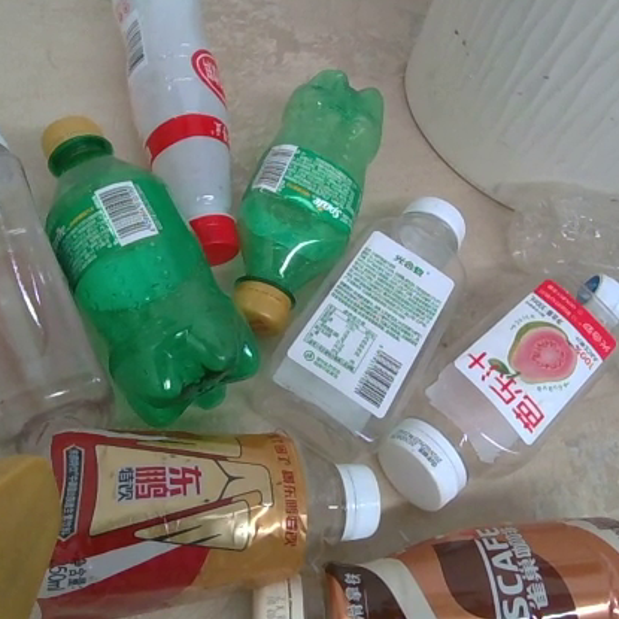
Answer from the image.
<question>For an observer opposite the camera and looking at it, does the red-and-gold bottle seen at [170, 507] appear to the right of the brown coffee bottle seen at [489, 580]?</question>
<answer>yes</answer>
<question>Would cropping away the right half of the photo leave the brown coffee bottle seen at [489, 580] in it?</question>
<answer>no</answer>
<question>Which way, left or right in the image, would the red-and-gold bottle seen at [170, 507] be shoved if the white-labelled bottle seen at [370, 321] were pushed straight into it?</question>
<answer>left</answer>
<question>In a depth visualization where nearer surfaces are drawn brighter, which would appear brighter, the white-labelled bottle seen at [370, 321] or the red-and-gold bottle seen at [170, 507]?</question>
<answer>the red-and-gold bottle</answer>
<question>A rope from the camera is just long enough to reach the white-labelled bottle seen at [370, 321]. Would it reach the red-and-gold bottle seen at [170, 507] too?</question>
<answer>yes</answer>
